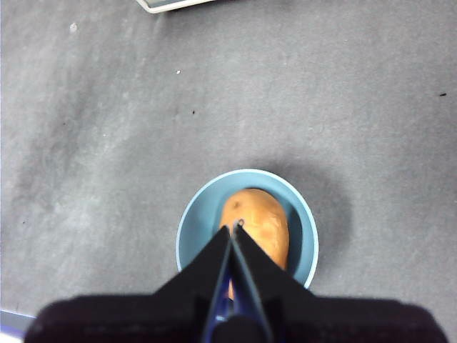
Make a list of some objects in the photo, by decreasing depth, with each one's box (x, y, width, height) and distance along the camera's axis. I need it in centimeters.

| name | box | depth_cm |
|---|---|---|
| blue bowl | [176, 169, 142, 118] | 29.9 |
| orange potato | [219, 189, 70, 80] | 25.5 |

